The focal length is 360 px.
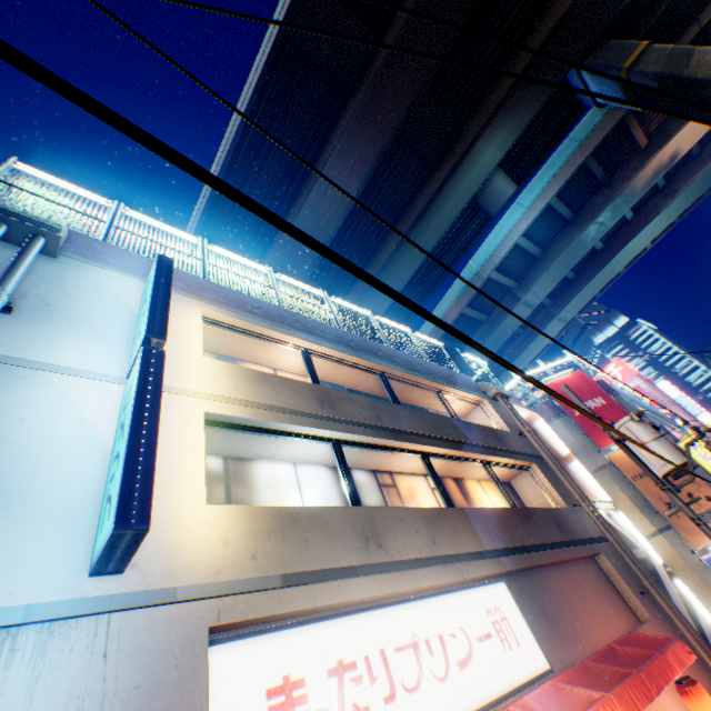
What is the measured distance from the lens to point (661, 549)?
46.8ft

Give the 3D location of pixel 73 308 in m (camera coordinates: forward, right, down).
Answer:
(5.85, -4.64, -0.78)

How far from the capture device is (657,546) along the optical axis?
1438 cm

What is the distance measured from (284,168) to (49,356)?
18.0 m

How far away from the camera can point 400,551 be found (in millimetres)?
6020

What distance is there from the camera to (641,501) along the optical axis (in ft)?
50.2

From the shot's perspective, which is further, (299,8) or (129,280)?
(299,8)

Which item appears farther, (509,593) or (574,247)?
(574,247)

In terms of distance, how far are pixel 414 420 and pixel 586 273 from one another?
1145 inches

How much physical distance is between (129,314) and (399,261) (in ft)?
65.7

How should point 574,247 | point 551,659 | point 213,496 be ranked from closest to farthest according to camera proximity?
point 213,496, point 551,659, point 574,247

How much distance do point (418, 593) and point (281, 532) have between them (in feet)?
8.93

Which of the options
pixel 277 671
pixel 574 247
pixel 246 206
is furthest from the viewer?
pixel 574 247

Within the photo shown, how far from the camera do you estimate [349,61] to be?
680 inches

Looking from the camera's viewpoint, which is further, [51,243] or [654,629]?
[654,629]

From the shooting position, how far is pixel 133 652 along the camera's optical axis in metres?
3.30

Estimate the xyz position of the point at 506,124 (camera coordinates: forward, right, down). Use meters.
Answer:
(20.38, 8.63, -13.21)

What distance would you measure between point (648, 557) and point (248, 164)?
2396 cm

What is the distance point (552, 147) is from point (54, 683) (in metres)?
31.0

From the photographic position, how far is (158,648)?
3.42m

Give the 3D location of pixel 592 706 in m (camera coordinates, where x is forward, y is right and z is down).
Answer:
(4.69, 3.13, 4.62)

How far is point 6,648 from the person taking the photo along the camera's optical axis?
290 centimetres

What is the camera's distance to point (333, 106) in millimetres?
18578
